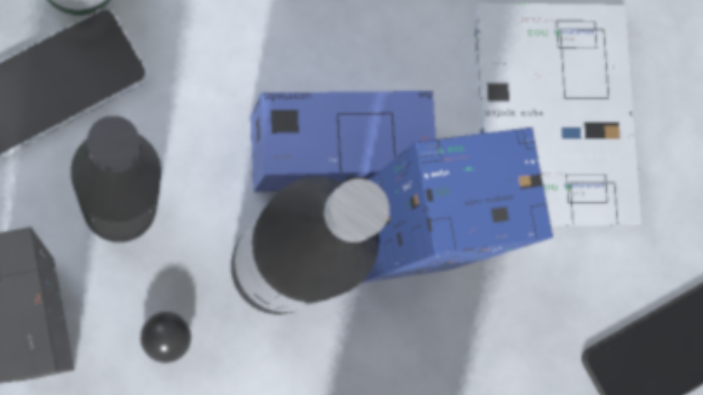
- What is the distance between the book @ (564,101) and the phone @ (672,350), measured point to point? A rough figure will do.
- approx. 22 centimetres
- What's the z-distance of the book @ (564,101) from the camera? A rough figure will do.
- approx. 87 centimetres
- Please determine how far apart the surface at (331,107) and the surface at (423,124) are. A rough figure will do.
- approx. 7 centimetres
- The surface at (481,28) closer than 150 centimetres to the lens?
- yep
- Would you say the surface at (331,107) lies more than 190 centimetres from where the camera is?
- nope
